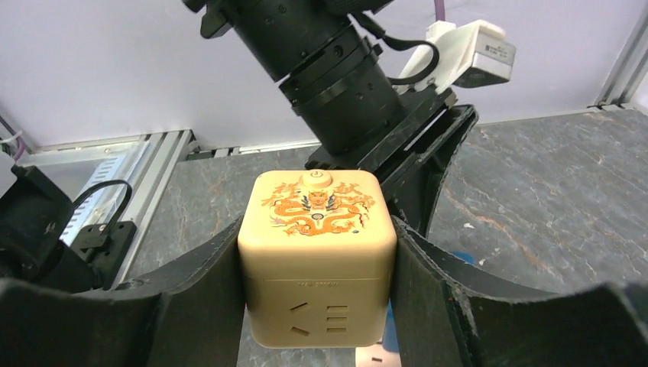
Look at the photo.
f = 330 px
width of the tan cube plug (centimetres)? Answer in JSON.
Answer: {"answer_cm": 5.3}
